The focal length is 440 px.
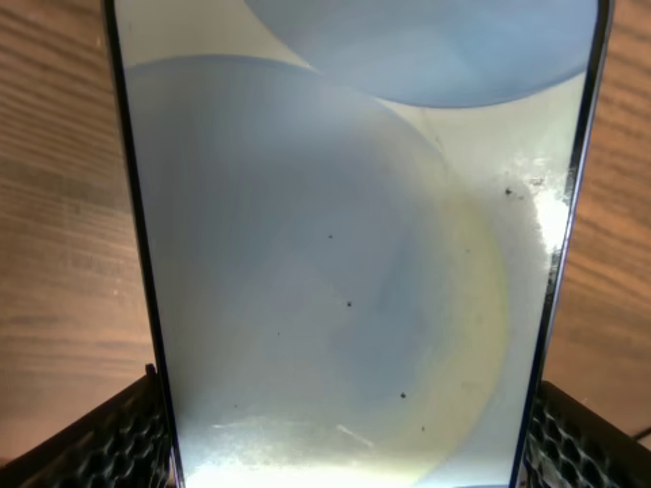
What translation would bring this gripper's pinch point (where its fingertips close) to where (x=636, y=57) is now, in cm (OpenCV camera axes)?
(10.5, -10.0, 5.3)

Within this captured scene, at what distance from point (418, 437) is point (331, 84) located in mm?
72

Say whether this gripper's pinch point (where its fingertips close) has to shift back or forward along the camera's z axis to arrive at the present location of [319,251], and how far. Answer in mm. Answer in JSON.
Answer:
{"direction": "back", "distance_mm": 18}

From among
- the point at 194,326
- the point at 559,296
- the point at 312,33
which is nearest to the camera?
the point at 312,33

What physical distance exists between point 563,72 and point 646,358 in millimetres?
290

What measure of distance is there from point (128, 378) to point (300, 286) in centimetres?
23.9

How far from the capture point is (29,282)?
0.723ft

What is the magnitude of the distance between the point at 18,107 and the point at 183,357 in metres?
0.13

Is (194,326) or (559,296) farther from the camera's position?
(559,296)

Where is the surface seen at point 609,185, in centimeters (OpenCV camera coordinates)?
(12.4, -2.6, 18.3)

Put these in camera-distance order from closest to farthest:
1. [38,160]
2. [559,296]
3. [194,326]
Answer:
1. [194,326]
2. [38,160]
3. [559,296]

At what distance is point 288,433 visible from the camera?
9.3 cm

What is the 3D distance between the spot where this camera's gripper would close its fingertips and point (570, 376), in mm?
253

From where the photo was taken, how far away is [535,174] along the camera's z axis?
0.07 metres

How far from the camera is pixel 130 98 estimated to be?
7.0cm

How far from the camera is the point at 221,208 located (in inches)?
2.94

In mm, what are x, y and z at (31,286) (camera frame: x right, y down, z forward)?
(-143, 21, 223)

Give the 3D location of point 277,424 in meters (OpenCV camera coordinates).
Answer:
(-0.010, 0.038, 0.092)

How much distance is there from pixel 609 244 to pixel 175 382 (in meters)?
0.21

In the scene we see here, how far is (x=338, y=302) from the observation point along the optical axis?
8.1 centimetres

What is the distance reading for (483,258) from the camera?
0.08m

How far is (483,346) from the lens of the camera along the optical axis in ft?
0.27

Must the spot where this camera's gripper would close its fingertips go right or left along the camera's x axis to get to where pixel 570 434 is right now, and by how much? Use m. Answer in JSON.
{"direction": "right", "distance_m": 0.037}

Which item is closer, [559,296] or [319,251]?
[319,251]

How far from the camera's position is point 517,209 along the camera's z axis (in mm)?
72

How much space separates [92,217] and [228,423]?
13.8cm

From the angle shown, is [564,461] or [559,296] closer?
[564,461]
